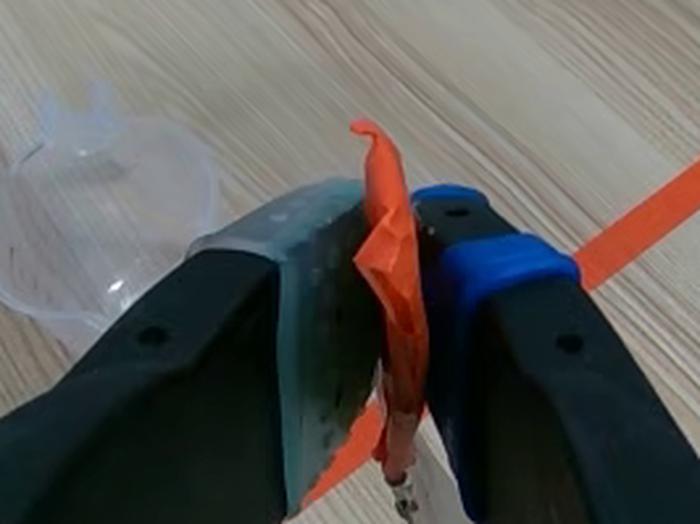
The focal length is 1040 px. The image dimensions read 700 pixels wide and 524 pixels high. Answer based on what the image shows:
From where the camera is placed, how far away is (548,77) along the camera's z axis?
51.7cm

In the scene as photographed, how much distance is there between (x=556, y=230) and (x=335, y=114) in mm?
132

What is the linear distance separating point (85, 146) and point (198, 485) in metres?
0.366

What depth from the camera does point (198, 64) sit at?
0.562 metres

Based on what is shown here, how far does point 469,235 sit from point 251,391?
0.096 feet

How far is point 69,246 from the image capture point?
20.21 inches

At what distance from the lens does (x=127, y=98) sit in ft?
1.828

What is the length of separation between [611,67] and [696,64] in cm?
4.3

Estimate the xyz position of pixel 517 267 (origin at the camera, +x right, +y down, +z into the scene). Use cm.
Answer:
(1.7, 0.1, 10.3)

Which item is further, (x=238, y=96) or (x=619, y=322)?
(x=238, y=96)

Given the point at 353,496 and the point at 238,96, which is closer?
the point at 353,496

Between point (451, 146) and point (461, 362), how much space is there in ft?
1.334

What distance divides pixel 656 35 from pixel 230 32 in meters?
0.230

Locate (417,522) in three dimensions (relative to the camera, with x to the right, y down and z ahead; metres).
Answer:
(0.027, 0.101, 0.406)

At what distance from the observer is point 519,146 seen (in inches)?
19.63

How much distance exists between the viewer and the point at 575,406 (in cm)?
8.0

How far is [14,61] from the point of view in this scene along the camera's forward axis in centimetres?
58.5

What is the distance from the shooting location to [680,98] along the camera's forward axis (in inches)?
19.49

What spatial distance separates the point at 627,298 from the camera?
0.446 metres

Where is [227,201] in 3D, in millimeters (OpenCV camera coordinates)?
(-58, -30, 513)
